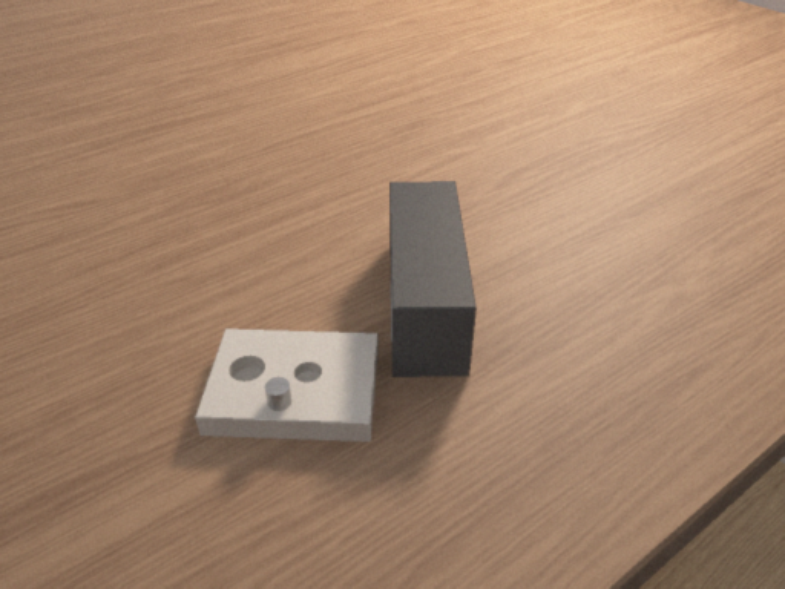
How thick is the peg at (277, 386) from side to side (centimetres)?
1.2
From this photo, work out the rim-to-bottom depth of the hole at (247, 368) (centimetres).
0.9
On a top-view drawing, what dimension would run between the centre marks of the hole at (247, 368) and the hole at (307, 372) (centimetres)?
3.1
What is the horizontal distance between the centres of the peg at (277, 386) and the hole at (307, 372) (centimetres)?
2.3
